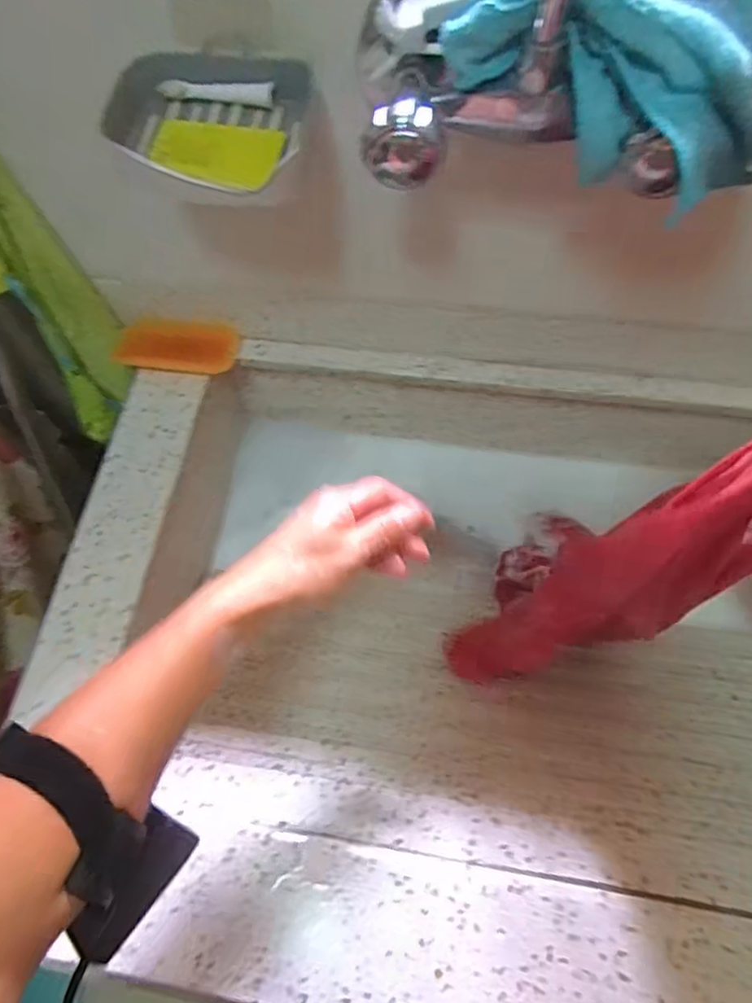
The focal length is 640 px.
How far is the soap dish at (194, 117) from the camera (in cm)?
42.1
